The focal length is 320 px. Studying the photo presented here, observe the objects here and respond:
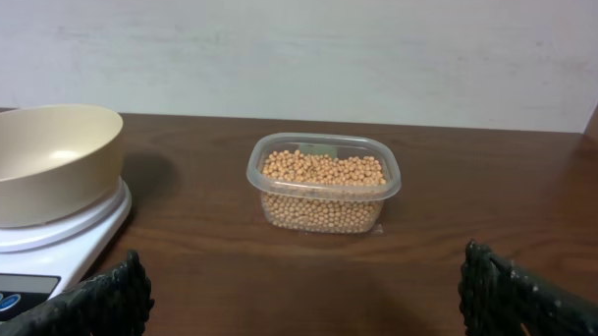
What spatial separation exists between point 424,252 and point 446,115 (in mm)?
382

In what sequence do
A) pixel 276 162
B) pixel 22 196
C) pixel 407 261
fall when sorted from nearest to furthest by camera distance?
pixel 22 196 → pixel 407 261 → pixel 276 162

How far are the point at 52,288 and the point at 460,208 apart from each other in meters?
0.429

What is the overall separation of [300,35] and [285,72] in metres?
0.068

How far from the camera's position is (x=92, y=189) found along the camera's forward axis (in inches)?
11.70

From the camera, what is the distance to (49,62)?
0.568 meters

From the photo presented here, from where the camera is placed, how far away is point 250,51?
0.561 meters

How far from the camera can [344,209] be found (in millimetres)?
323

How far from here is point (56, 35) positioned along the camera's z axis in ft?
1.789

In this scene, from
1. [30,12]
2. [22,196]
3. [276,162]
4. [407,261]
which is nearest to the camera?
[22,196]

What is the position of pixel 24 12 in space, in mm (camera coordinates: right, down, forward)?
(-460, -261, 528)

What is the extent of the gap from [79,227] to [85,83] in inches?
16.01

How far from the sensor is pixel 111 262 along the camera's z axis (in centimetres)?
30.6

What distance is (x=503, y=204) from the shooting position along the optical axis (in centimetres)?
40.7

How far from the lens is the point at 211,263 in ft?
1.020

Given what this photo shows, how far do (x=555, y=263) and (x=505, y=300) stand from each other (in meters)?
0.339

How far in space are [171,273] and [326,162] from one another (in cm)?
20.5

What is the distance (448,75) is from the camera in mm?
584

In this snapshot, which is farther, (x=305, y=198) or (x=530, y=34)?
(x=530, y=34)

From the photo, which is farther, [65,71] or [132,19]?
[65,71]

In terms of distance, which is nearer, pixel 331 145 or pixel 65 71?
pixel 331 145

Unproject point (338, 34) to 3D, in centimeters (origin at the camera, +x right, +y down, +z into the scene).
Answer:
(6.8, -22.9, 54.9)

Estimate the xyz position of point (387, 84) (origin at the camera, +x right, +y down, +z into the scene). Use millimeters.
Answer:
(164, -156, 592)
